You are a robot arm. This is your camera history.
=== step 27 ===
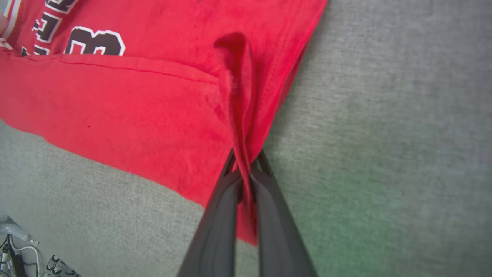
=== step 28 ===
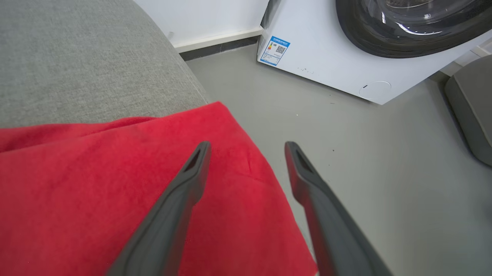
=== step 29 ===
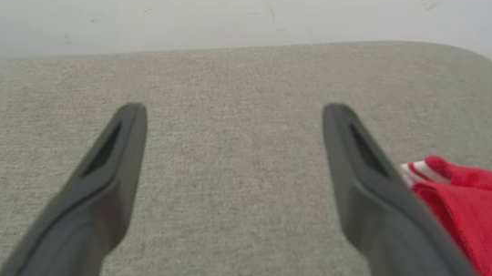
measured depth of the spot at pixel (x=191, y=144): 0.296 m
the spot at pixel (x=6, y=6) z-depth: 0.530 m
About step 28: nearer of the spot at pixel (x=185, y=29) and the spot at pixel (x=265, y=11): The spot at pixel (x=185, y=29)
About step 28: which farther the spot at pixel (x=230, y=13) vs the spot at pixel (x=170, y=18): The spot at pixel (x=230, y=13)
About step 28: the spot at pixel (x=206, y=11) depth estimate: 0.550 m
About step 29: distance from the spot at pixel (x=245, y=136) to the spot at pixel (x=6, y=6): 0.408 m
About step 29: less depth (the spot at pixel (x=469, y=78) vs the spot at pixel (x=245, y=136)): The spot at pixel (x=245, y=136)
